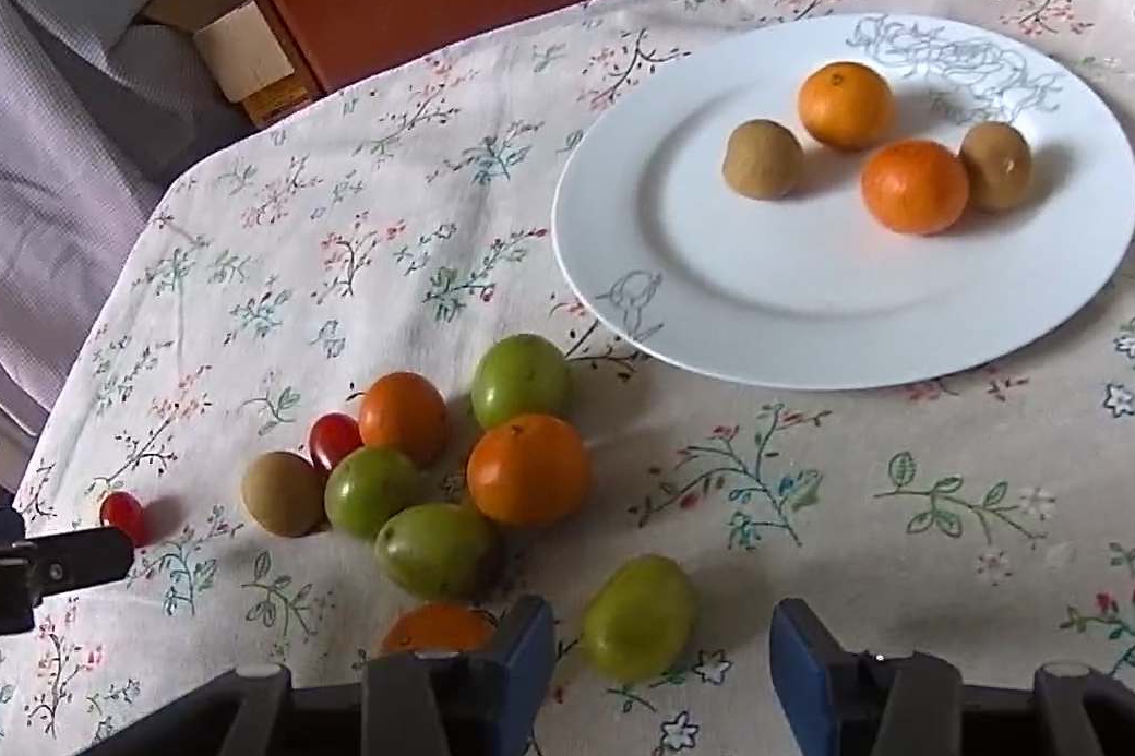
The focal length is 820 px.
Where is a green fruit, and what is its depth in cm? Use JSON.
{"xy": [641, 620], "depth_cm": 18.0}
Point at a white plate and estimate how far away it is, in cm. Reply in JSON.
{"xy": [798, 295], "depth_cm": 24.6}
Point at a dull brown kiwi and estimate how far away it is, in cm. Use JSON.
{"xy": [998, 157], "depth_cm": 22.7}
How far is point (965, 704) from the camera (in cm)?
8.8
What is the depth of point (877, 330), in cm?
22.4
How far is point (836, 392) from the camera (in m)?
0.222
